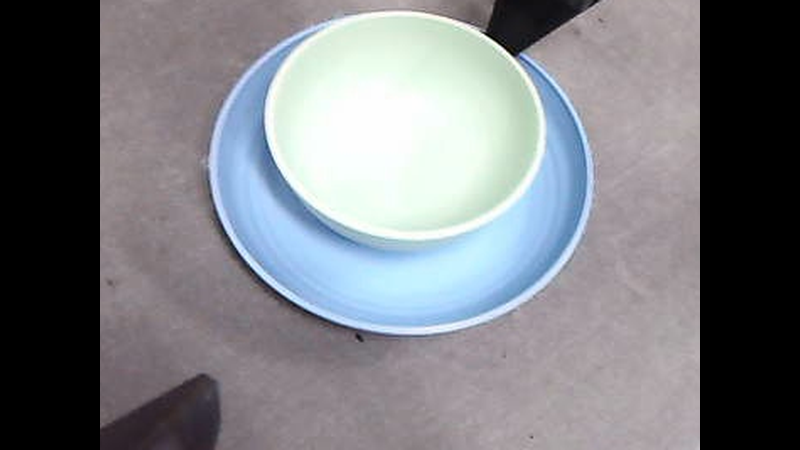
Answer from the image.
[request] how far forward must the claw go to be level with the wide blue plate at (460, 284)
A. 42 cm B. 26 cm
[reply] B
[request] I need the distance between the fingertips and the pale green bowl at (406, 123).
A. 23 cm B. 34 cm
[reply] B
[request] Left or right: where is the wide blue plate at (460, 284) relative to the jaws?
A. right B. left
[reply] B
